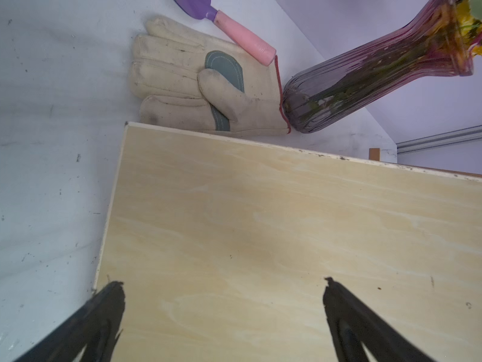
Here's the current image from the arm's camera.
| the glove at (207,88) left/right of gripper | left |
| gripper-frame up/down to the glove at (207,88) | up 6.7 centimeters |
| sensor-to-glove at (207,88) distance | 25.8 centimeters |
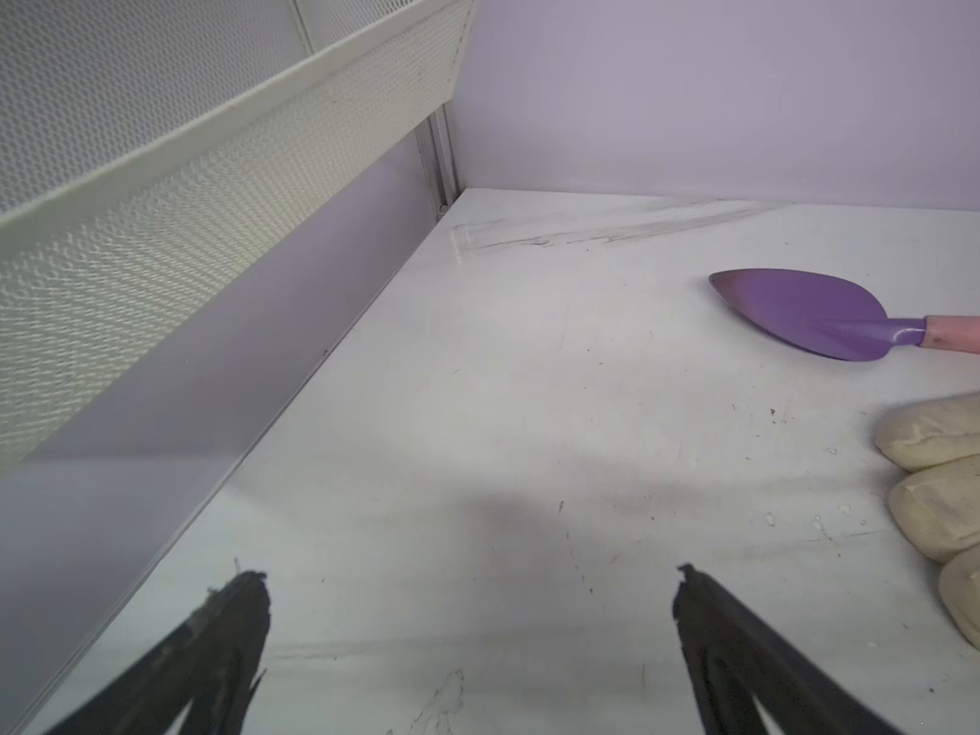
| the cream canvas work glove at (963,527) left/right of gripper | right |
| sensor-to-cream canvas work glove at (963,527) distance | 16.0 centimeters |
